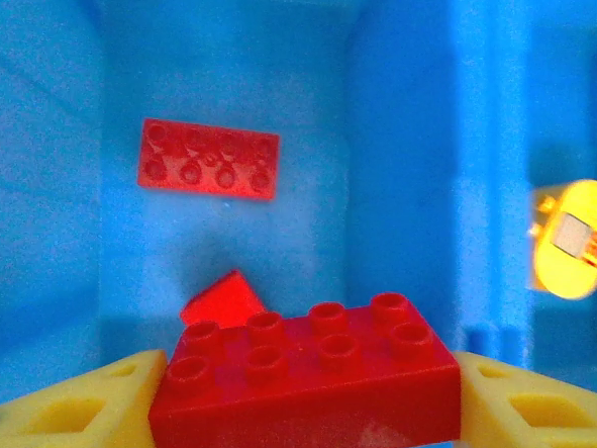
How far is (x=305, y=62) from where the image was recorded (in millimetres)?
214

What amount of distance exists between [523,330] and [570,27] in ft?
0.708

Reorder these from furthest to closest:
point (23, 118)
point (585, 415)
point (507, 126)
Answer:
point (23, 118), point (507, 126), point (585, 415)

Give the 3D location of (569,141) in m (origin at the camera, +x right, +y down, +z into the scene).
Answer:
(0.163, -0.050, 0.236)

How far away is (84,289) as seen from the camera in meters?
0.178

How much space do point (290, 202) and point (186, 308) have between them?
2.98 inches

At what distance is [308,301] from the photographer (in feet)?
0.690

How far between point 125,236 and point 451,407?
0.561ft

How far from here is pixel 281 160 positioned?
8.30 inches

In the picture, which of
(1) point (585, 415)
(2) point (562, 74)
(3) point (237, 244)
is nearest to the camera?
(1) point (585, 415)

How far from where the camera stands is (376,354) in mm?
84

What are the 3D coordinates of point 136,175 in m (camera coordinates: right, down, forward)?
(-0.082, -0.024, 0.200)

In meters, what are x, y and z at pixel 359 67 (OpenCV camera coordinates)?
(0.030, -0.077, 0.196)

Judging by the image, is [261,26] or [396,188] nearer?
[396,188]

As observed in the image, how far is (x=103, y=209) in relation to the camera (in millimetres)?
197

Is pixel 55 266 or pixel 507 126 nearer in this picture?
pixel 507 126

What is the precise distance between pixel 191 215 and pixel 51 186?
0.220 feet

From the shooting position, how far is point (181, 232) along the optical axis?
0.665 feet

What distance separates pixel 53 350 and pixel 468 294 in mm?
149

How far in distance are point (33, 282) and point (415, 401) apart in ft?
0.433

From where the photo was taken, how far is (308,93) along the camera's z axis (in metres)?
0.214

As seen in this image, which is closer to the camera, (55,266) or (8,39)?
(8,39)

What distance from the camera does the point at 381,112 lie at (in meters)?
0.167
